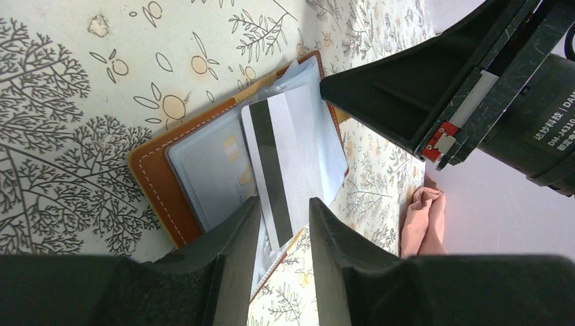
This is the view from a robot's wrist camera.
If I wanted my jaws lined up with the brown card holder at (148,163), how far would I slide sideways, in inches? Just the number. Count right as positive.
-2.0

